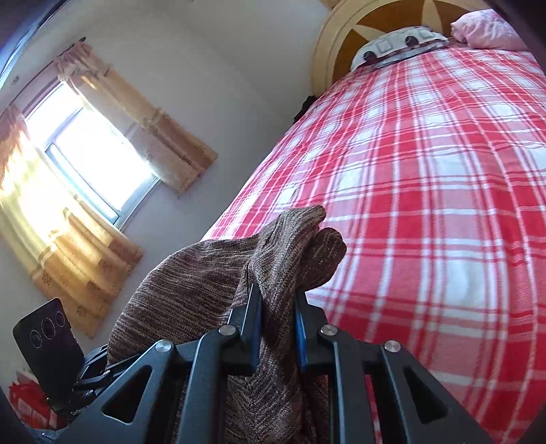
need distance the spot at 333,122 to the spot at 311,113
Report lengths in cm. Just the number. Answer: 37.1
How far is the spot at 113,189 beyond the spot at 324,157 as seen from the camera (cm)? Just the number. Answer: 66.2
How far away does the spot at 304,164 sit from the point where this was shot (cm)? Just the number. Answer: 49.9
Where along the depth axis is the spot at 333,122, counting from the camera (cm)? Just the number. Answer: 59.8
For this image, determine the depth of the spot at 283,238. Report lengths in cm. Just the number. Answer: 12.8
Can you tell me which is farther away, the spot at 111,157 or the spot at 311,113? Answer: spot at 111,157
